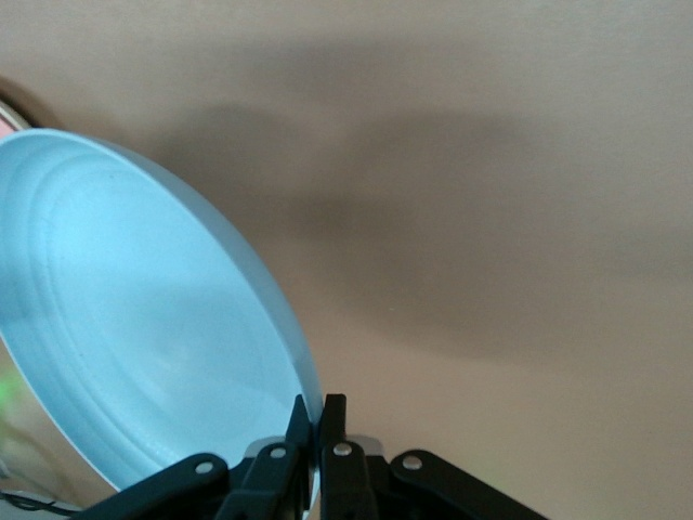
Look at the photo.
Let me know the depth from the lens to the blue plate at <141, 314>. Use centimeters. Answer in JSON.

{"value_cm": 19.5}

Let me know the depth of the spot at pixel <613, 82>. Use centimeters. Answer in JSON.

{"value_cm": 25.4}

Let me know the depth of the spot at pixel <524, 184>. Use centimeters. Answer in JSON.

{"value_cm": 29.6}

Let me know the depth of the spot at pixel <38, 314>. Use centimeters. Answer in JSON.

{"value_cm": 21.2}

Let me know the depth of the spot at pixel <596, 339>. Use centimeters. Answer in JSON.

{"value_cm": 34.0}

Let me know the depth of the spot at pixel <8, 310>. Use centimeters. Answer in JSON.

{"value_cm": 20.7}

